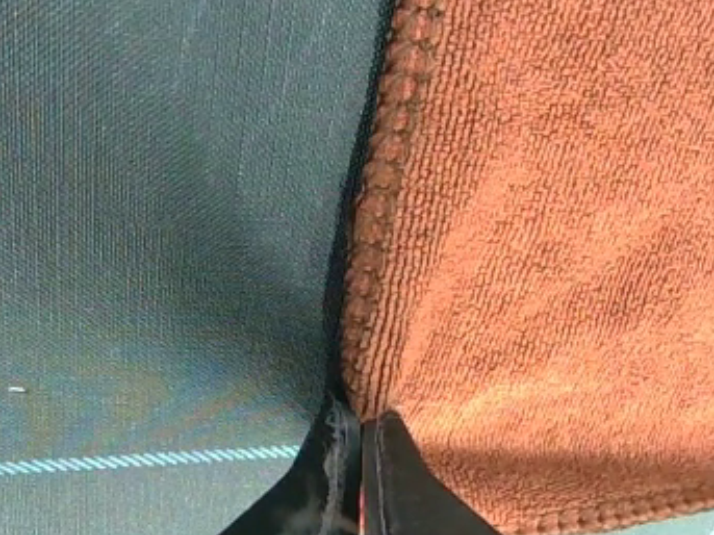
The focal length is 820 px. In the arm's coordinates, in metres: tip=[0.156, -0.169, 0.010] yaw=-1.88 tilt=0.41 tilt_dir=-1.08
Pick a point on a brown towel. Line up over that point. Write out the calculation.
Brown towel: at (698, 232)
Where the gripper would land: (356, 420)
Offset right in the picture ≈ 0.064 m
Offset up in the picture ≈ 0.031 m
Picture right, in the arm's axes = (cos(yaw), sin(yaw)) = (cos(-1.88), sin(-1.88)) = (-0.304, -0.953)
Picture up, in the arm's axes = (-sin(yaw), cos(yaw)) = (0.953, -0.304)
Move = offset right × picture right + offset up × picture up = 0.064 × (-0.304, -0.953) + 0.031 × (0.953, -0.304) = (0.010, -0.070) m
Goal = tip + move = (0.156, -0.169) + (0.010, -0.070) = (0.166, -0.239) m
Length of the move = √(0.010² + (-0.070)²) = 0.071 m
Lined up before moving (within 0.02 m)? 0.071 ≥ 0.02, so no
